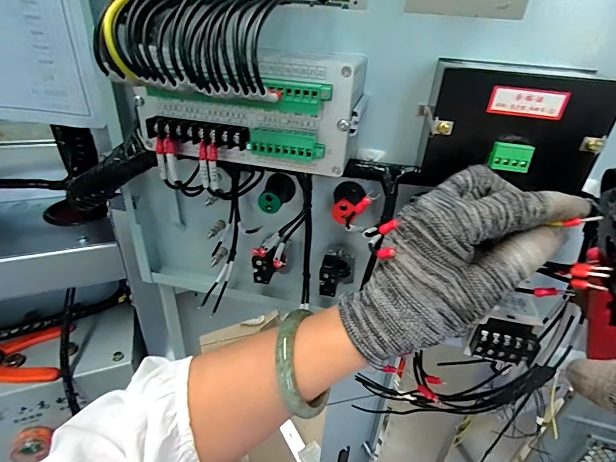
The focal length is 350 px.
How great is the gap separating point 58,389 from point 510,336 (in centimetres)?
50.1

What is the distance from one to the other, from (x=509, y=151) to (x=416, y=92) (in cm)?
8.7

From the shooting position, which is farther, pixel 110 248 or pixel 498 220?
pixel 110 248

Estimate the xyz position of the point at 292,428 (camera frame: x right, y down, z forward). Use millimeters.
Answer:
(-77, 967, 1722)

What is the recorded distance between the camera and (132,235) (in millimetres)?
373

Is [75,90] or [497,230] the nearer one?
[497,230]

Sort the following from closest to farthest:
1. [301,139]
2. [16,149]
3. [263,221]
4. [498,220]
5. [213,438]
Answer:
[498,220], [301,139], [213,438], [263,221], [16,149]

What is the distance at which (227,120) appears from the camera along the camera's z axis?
233 millimetres

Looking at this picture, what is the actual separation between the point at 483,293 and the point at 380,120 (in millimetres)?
161

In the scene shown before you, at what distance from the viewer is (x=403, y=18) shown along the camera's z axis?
0.247 metres

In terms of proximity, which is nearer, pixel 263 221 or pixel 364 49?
pixel 364 49

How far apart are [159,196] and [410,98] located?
0.848ft

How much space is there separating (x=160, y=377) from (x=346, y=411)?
0.752 m

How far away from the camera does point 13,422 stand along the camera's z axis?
43.3 centimetres

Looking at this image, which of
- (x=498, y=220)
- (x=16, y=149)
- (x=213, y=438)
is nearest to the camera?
(x=498, y=220)

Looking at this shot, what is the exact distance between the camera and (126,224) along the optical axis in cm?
37.9

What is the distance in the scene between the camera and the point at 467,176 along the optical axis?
0.684 feet

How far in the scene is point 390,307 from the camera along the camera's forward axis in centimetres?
20.7

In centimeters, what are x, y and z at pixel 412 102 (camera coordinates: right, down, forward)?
(8.1, -10.0, 27.3)

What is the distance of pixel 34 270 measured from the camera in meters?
0.402

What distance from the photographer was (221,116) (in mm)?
232

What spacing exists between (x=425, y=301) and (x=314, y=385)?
0.100m

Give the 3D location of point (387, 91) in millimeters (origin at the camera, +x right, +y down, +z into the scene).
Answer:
(62, -109, 274)
